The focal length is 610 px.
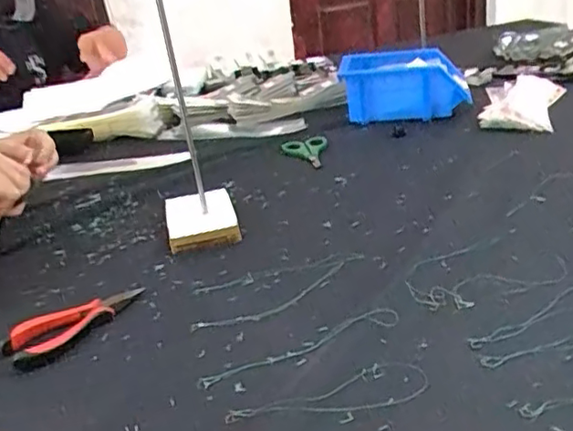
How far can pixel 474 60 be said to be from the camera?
1.129 m

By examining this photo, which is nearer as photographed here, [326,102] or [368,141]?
[368,141]

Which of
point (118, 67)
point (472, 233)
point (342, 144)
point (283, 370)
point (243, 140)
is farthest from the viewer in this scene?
point (118, 67)

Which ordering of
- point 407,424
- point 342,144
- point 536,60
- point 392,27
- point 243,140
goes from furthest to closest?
point 392,27
point 536,60
point 243,140
point 342,144
point 407,424

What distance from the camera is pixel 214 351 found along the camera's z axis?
0.458m

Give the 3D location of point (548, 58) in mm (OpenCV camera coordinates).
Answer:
(433, -258, 1014)

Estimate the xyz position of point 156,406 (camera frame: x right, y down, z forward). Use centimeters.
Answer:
(-8.7, 12.8, 41.1)

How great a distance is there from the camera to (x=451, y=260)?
1.732ft

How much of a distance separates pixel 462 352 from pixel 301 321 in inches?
4.83

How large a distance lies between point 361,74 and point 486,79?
0.277 meters

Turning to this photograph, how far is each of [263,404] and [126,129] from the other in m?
0.660

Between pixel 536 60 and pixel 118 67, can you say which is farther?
pixel 118 67

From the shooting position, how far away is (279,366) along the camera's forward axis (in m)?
0.431

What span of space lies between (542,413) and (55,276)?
43.6 cm

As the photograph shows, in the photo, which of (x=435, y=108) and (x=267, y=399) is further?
(x=435, y=108)

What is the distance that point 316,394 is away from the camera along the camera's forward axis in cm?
39.2

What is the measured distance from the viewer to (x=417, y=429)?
14.51 inches

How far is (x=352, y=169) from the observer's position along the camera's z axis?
73.0 centimetres

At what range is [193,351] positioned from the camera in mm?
460

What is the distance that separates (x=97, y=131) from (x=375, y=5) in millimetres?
1582

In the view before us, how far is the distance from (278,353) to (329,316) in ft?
0.178

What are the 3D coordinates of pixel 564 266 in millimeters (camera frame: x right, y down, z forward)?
(228, 41, 503)

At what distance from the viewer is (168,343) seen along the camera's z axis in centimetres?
47.5
